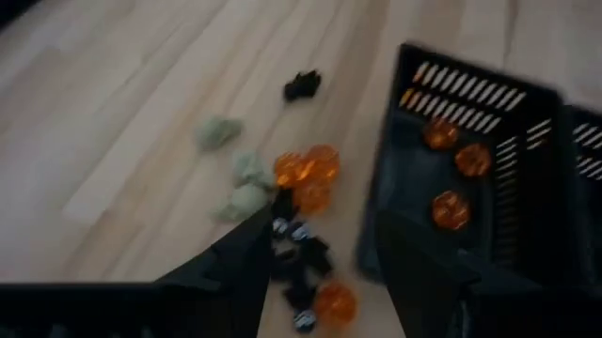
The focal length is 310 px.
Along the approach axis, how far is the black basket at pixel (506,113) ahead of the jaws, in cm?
About 12.4 cm.

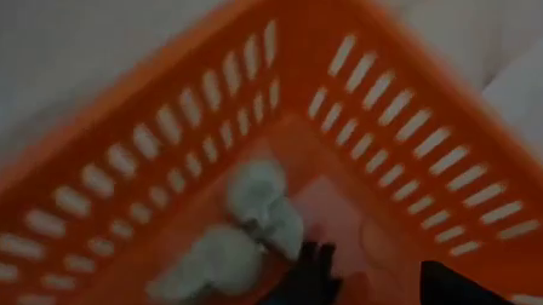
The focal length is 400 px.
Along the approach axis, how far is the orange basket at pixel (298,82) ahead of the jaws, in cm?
About 3.5 cm.

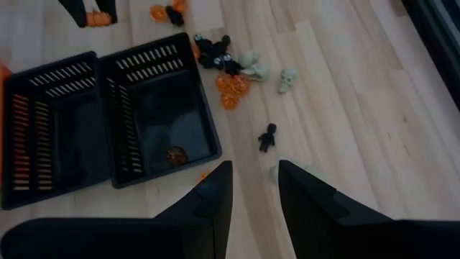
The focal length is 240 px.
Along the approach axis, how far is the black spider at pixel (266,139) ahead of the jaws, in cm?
About 16.1 cm.

